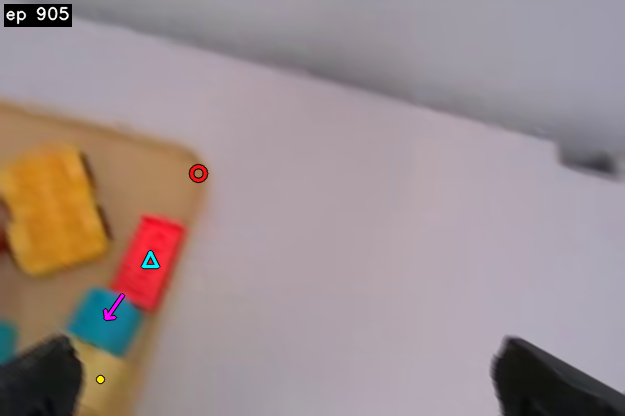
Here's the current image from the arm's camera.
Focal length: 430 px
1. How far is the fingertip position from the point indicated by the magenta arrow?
21.0 centimeters
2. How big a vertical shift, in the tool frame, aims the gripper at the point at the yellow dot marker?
down 14.1 centimeters
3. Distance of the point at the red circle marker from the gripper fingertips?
28.4 centimeters
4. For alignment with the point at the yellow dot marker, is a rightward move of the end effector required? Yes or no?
no
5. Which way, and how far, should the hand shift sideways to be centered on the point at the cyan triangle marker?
left 9.6 centimeters
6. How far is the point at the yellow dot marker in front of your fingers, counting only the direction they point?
12.1 centimeters
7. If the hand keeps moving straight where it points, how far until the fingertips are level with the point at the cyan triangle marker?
19.1 centimeters
